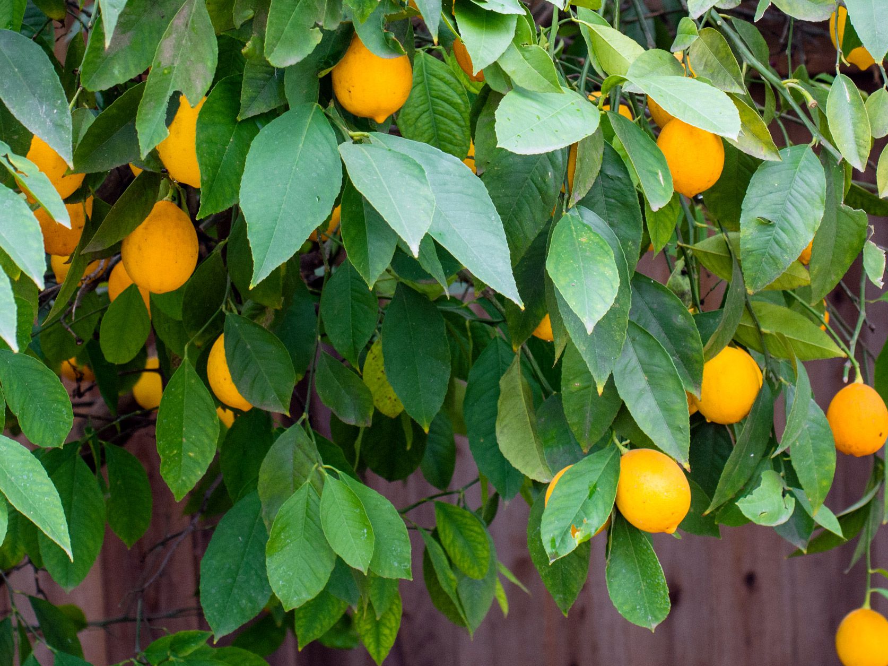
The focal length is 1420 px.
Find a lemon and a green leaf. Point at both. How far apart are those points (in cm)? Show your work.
Lemon: at (651, 491), depth ≈ 103.8 cm
Green leaf: at (295, 191), depth ≈ 89.0 cm
Offset in the image plane ≈ 31.0 cm
Depth offset = 103.8 - 89.0 = 14.8 cm
Distance = sqrt(offset in the image plane^2 + depth offset^2) = sqrt(31.0^2 + 14.8^2) = 34.4 cm
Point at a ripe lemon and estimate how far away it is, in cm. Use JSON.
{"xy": [161, 250], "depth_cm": 116.9}
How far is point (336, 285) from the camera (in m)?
1.308
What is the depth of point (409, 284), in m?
1.321
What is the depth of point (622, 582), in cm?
102.8
